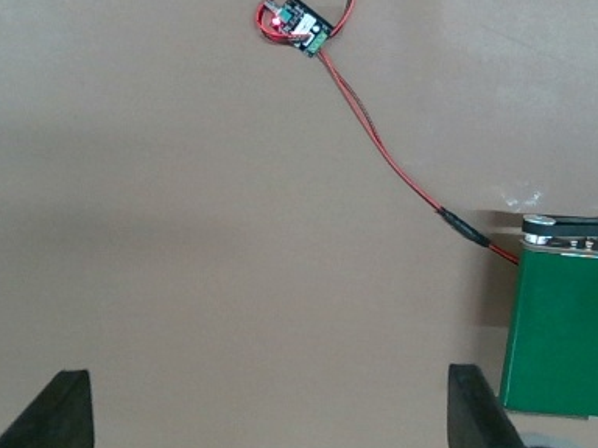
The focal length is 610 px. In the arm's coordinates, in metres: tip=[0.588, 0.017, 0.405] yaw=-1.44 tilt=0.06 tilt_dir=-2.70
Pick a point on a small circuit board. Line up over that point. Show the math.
Small circuit board: pixel (298, 21)
Where the gripper would land: (292, 154)
Offset right in the picture ≈ 0.007 m
Offset up in the picture ≈ 0.123 m
Picture right, in the arm's axes = (cos(yaw), sin(yaw)) = (cos(-1.44), sin(-1.44)) = (0.130, -0.991)
Picture up, in the arm's axes = (-sin(yaw), cos(yaw)) = (0.991, 0.130)
Move = offset right · picture right + offset up · picture up = 0.007 · (0.130, -0.991) + 0.123 · (0.991, 0.130) = (0.123, 0.009) m
Goal = tip + move = (0.588, 0.017) + (0.123, 0.009) = (0.711, 0.026) m
Length of the move = √(0.123² + 0.009²) = 0.123 m
Lined up already (within 0.02 m)? 0.123 ≥ 0.02, so no
